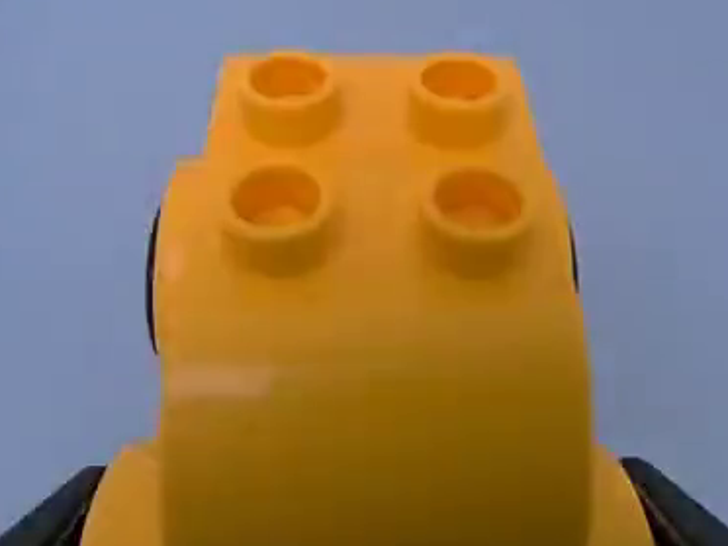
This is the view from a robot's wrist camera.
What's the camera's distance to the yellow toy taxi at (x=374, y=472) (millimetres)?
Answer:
63
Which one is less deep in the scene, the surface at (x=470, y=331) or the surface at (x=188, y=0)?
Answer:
surface at (x=470, y=331)
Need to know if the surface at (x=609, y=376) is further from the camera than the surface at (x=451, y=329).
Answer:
yes
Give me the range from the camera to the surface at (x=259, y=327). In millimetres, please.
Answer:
64
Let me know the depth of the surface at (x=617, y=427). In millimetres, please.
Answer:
168
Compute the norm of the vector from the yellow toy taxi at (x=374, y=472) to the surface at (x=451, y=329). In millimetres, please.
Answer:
13
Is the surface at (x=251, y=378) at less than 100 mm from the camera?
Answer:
yes
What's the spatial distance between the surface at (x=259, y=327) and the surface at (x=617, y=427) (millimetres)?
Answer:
125
